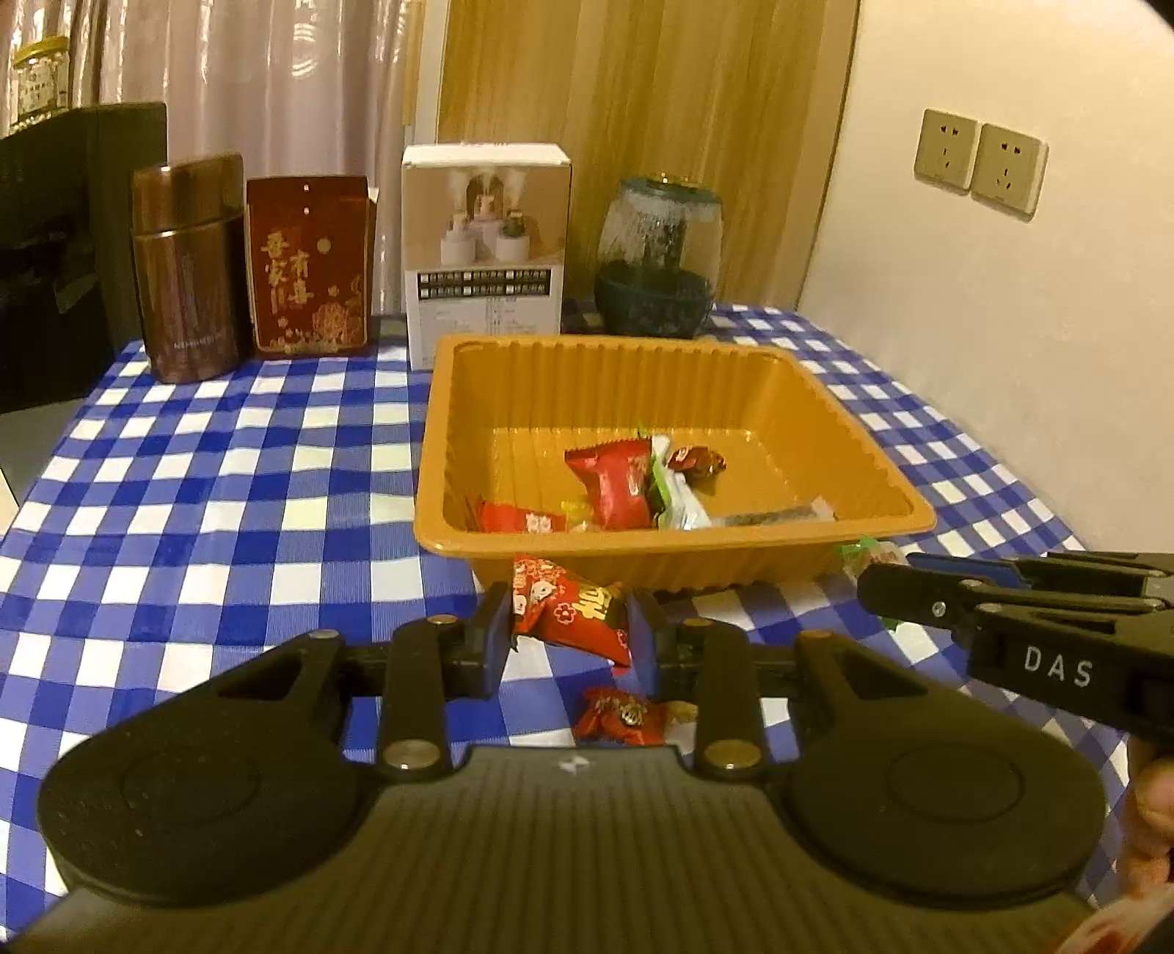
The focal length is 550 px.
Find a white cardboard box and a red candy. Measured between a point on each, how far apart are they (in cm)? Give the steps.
White cardboard box: at (486, 210), depth ≈ 39.5 cm
Red candy: at (560, 607), depth ≈ 14.7 cm
Difference in the image plane ≈ 24.7 cm
Depth difference = 39.5 - 14.7 = 24.8 cm
Distance = sqrt(difference in the image plane^2 + depth difference^2) = sqrt(24.7^2 + 24.8^2) = 35.0 cm
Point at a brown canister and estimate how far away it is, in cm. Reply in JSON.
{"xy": [189, 210], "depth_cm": 33.2}
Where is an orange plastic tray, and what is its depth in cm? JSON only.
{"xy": [507, 402], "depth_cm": 39.3}
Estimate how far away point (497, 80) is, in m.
0.444
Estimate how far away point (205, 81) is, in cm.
83.7
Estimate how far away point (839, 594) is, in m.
0.295
